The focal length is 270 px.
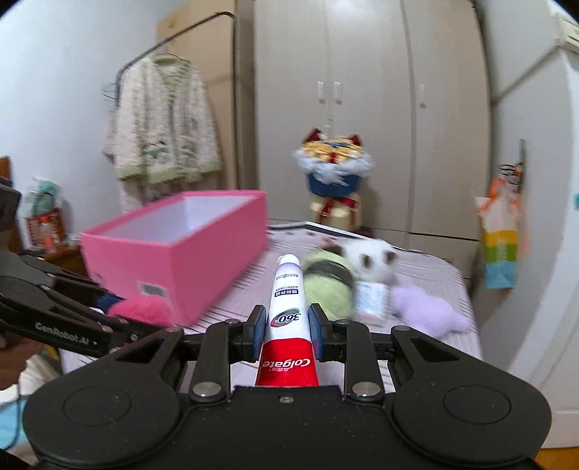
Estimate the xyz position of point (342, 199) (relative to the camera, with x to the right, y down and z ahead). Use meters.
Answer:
(0.203, -0.186, 0.948)

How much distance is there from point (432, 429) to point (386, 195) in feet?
3.733

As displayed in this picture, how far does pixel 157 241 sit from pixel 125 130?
789 mm

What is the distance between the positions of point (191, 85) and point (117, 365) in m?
1.449

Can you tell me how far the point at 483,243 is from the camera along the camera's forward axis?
637mm

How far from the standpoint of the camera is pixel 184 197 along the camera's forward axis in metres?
0.567

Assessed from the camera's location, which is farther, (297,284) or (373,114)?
(373,114)

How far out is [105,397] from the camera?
1.77 inches

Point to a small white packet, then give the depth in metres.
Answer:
(371, 294), 0.345 metres

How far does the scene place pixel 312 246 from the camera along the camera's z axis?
55.8 centimetres

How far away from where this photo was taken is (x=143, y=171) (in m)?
1.045

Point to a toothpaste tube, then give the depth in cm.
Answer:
(287,318), 13.8 cm

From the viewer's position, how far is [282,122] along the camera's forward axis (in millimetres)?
1111

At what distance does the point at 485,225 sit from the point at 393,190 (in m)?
0.504

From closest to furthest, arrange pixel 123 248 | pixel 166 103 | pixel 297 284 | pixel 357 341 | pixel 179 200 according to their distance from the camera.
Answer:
pixel 357 341, pixel 297 284, pixel 123 248, pixel 179 200, pixel 166 103

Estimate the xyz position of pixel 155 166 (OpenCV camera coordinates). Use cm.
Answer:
(-58.5, -38.1, 107.2)

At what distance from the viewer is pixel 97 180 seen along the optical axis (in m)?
1.356

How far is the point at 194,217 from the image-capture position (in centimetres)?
58.0
